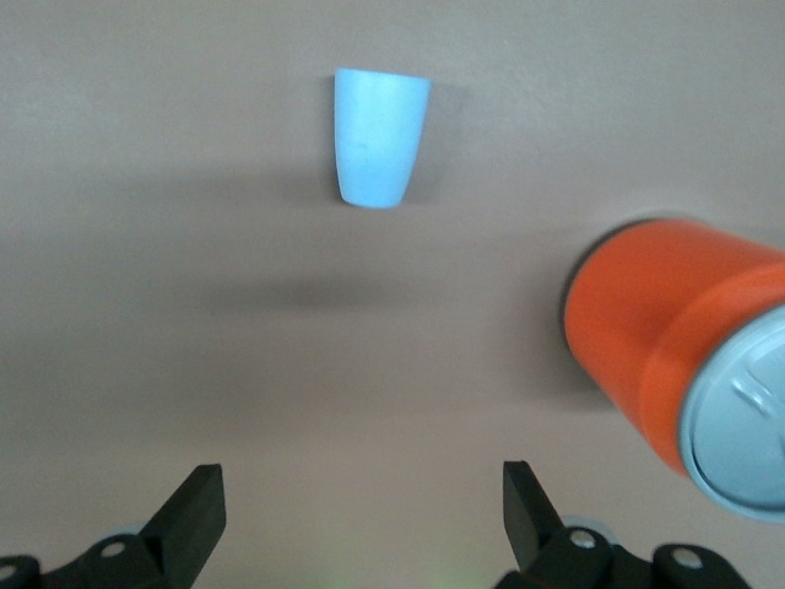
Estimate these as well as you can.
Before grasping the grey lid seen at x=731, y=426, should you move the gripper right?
yes
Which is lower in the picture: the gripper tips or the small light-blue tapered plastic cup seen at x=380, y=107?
the gripper tips
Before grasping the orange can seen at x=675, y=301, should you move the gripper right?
yes
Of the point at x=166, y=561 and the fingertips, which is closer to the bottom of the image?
the point at x=166, y=561
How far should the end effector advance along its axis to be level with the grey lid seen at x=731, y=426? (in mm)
131 millimetres
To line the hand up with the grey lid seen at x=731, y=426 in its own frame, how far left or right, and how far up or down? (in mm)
right by 227 millimetres / down by 39 millimetres
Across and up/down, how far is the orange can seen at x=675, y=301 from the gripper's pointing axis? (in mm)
right by 209 millimetres / up by 37 millimetres
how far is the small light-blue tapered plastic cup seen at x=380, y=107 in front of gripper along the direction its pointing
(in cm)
21.4 centimetres
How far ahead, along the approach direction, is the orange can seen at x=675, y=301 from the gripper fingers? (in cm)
17.1 centimetres
